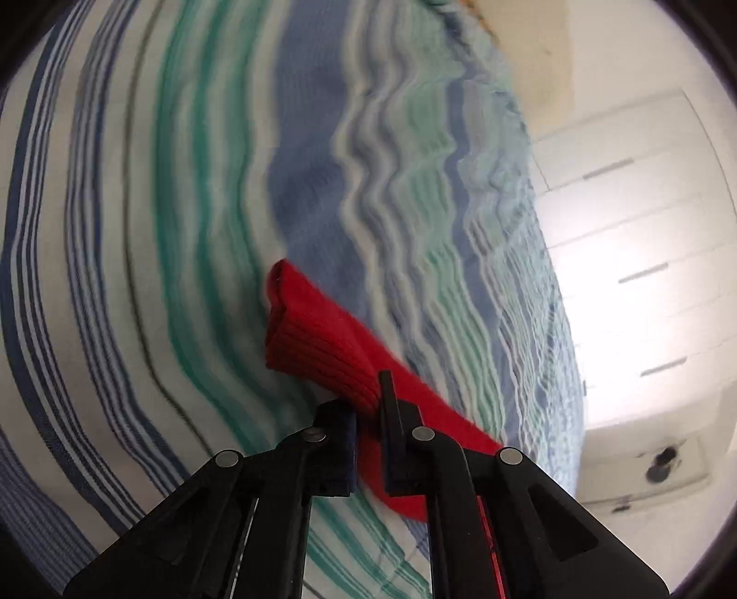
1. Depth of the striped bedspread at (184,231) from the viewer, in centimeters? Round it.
9 cm
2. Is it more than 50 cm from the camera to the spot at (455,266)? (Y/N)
N
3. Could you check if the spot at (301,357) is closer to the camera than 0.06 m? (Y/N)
N
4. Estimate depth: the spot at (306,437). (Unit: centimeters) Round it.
7 cm
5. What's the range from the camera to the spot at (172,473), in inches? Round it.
3 in
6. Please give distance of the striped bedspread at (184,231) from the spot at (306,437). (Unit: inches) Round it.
3 in
